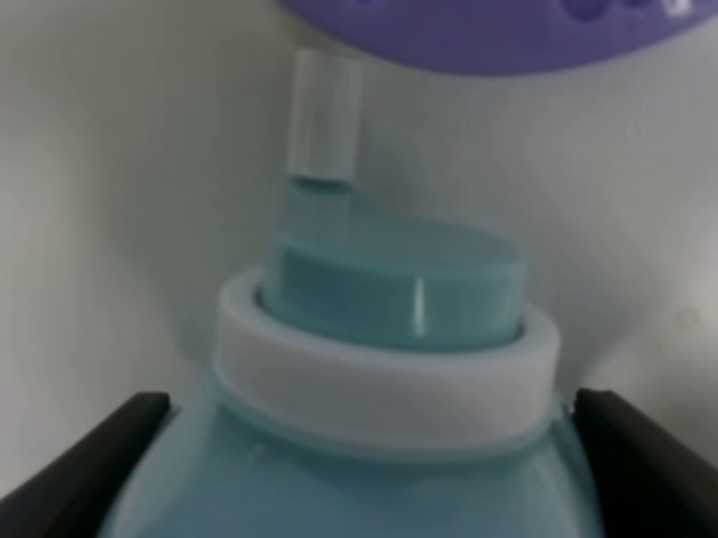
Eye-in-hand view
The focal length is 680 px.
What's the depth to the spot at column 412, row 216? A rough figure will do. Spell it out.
one hundred twenty-six millimetres
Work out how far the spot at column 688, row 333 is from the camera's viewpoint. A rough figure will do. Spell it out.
one hundred twenty-seven millimetres
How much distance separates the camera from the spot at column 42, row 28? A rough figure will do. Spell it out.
one hundred twenty-four millimetres
